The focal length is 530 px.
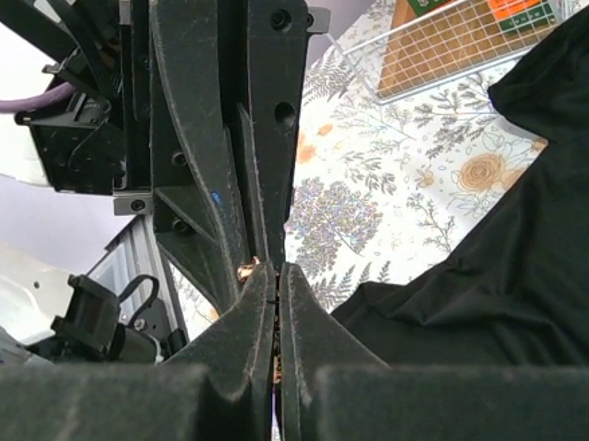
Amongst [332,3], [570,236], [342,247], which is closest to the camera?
[570,236]

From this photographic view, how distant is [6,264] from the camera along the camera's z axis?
18.19 inches

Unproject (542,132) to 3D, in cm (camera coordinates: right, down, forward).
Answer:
(19.7, -7.0, 41.8)

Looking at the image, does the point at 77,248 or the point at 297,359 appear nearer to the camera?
the point at 297,359

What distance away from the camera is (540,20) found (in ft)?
1.538

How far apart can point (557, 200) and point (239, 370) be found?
1.222 ft

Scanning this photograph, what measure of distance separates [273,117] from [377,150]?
0.388 metres

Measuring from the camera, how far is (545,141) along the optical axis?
16.88 inches

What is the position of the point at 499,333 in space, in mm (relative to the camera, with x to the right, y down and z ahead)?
(131, 72, 339)

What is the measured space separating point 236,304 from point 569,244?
1.071 feet

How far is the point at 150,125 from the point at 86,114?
11.6 centimetres

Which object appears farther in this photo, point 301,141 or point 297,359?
point 301,141

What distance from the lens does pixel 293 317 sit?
10.3cm

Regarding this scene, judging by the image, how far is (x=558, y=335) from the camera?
1.047ft

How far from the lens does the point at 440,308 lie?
386 millimetres

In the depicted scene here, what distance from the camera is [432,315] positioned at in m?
0.384

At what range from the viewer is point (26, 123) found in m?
0.290
